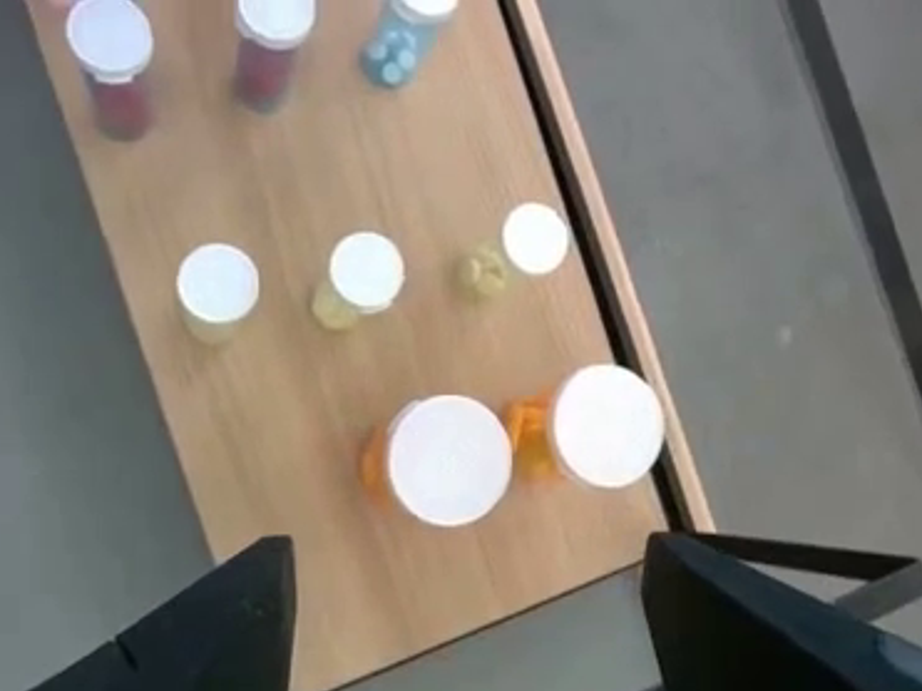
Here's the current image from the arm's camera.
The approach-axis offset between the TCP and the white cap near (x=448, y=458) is 16.2cm.
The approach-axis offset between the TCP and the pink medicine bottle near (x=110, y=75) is 18.9cm.
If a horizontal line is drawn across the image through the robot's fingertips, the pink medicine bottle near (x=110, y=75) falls above it.
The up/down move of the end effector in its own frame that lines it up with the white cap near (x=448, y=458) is 4.6cm down.
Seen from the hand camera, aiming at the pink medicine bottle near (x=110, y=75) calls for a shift up.
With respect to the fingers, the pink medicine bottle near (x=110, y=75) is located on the left.
